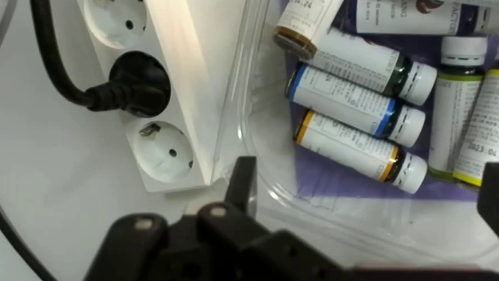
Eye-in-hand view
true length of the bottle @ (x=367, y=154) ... 0.075 m
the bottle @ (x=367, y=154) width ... 0.022 m
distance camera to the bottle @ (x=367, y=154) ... 0.235 m
